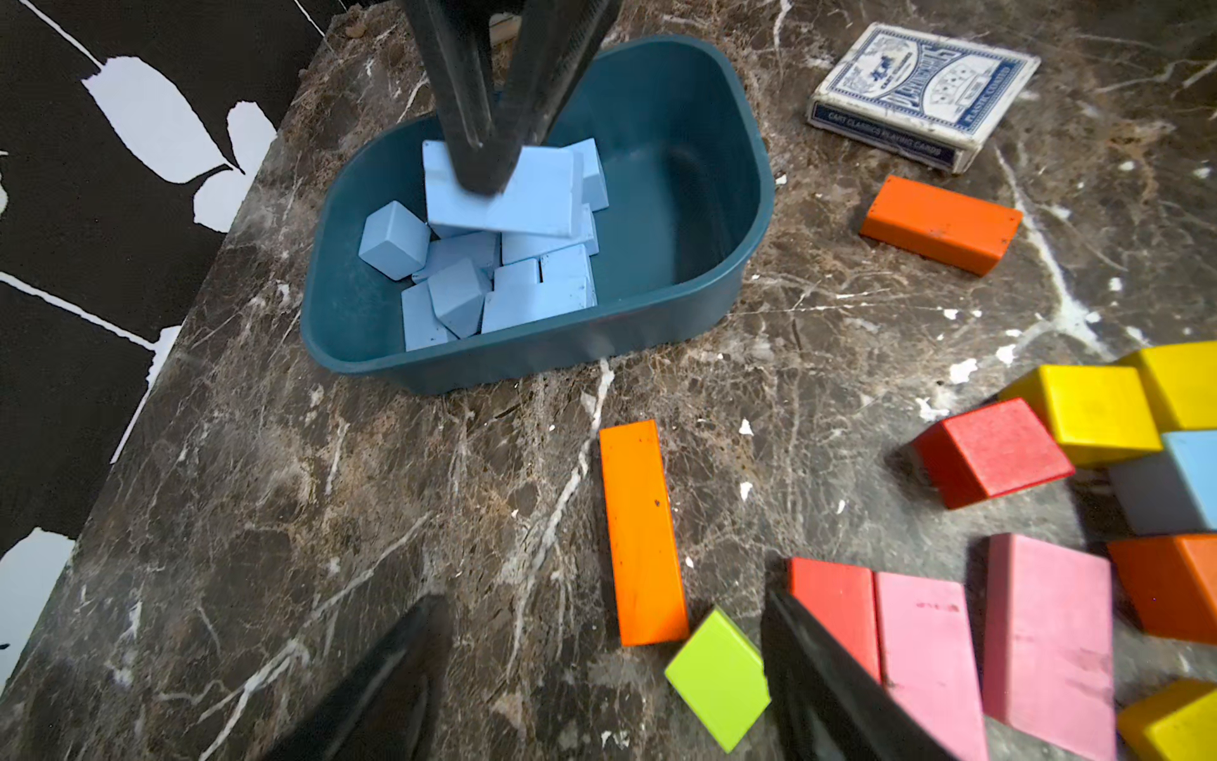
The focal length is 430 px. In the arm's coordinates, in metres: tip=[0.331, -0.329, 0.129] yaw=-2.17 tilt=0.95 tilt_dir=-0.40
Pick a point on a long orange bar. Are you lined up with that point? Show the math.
Long orange bar: at (643, 535)
Spot straight below the gripper: (662, 599)
Error right in the picture: about -0.006 m
Error up in the picture: about 0.024 m
Picture right, in the arm's axes = (cos(yaw), sin(yaw)) = (cos(-2.17), sin(-2.17)) = (-0.564, -0.826)
Picture up, in the arm's axes = (-sin(yaw), cos(yaw)) = (0.826, -0.564)
Move = error right * picture right + error up * picture up = -0.006 * (-0.564, -0.826) + 0.024 * (0.826, -0.564) = (0.023, -0.009) m
New position = tip + move = (0.331, -0.329) + (0.023, -0.009) = (0.354, -0.338) m
Length of the move = sqrt(0.023^2 + (-0.009)^2) = 0.025 m
Lined up (within 0.02 m)? 0.025 >= 0.02, so no
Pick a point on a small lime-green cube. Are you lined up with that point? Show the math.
Small lime-green cube: at (717, 679)
Spot straight below the gripper: (662, 599)
Error right in the picture: about 0.020 m
Error up in the picture: about -0.024 m
Picture right, in the arm's axes = (cos(yaw), sin(yaw)) = (cos(-2.17), sin(-2.17)) = (-0.564, -0.826)
Picture up, in the arm's axes = (-sin(yaw), cos(yaw)) = (0.826, -0.564)
Move = error right * picture right + error up * picture up = 0.020 * (-0.564, -0.826) + (-0.024) * (0.826, -0.564) = (-0.031, -0.003) m
New position = tip + move = (0.331, -0.329) + (-0.031, -0.003) = (0.300, -0.332) m
Length of the move = sqrt((-0.031)^2 + (-0.003)^2) = 0.031 m
Lined up (within 0.02 m)? 0.031 >= 0.02, so no
